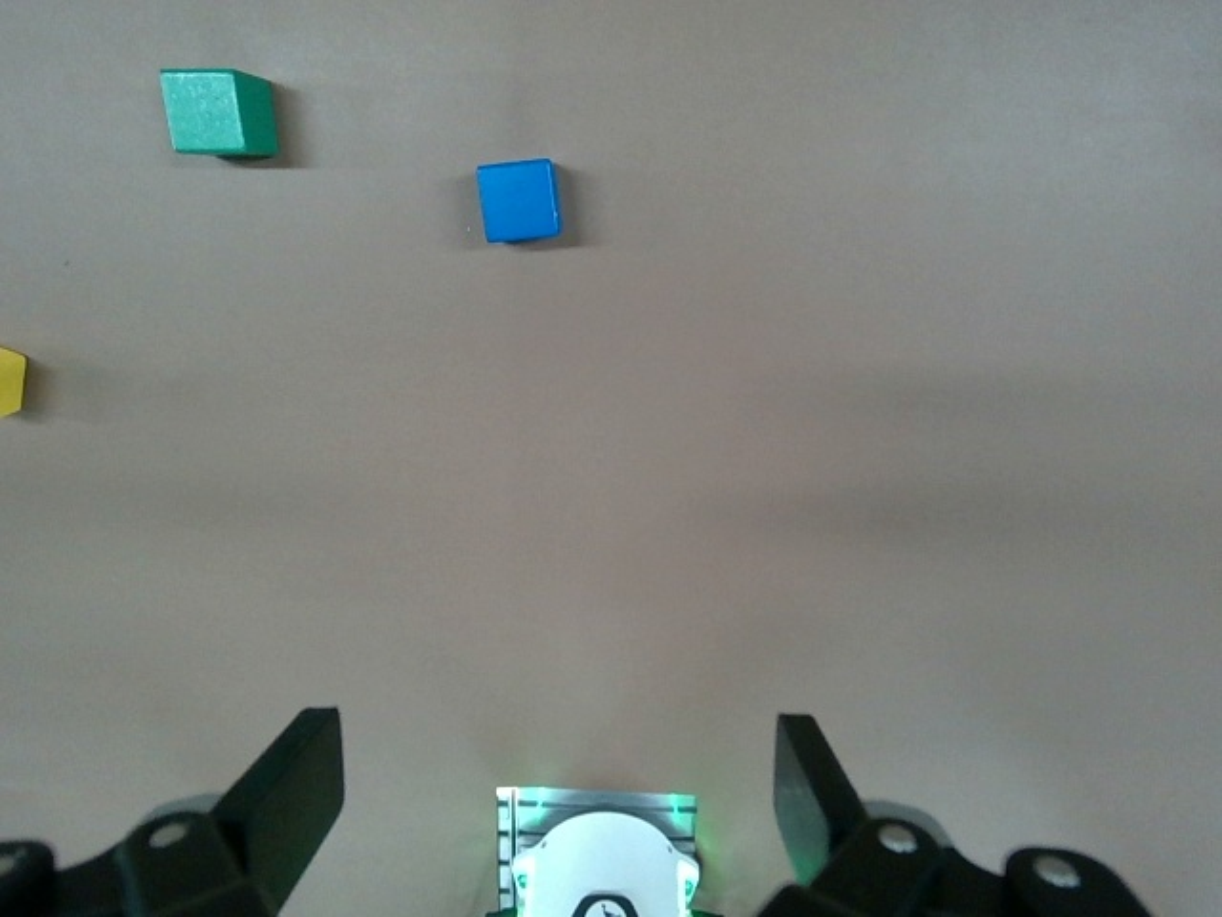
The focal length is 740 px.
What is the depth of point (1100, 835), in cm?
73.3
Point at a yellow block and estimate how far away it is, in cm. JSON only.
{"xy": [10, 362], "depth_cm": 56.6}
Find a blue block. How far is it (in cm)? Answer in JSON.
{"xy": [520, 195], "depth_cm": 48.9}
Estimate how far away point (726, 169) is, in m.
0.529
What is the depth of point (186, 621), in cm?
66.0
